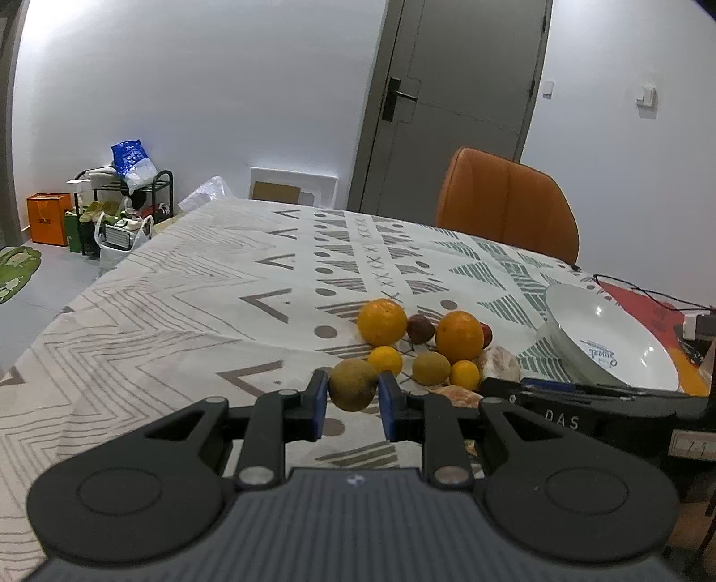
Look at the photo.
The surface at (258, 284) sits 0.305 m from the camera.
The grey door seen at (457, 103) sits 1.471 m from the camera.
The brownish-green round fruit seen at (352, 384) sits 0.138 m from the camera.
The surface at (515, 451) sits 0.063 m from the camera.
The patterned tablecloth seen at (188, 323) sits 0.242 m from the camera.
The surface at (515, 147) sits 1.588 m from the camera.
